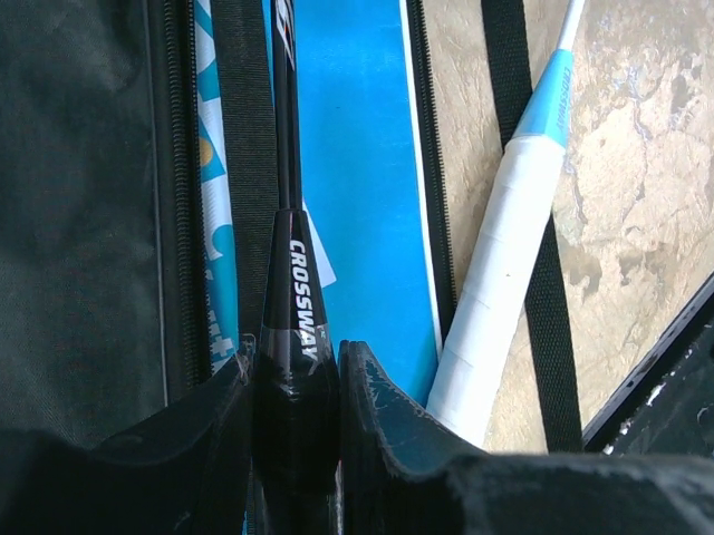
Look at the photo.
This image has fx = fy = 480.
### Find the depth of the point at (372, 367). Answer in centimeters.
Roughly 12.1 cm from the viewpoint.

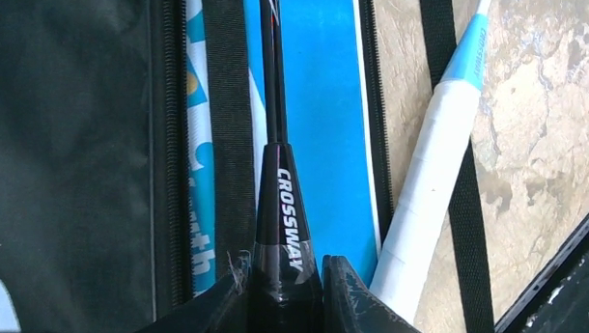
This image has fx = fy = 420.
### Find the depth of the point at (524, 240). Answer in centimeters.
Roughly 26.2 cm from the viewpoint.

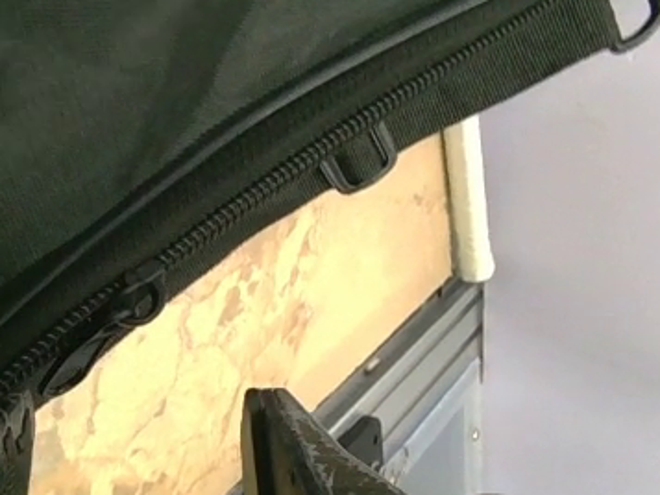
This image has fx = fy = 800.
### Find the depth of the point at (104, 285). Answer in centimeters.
Roughly 12.5 cm from the viewpoint.

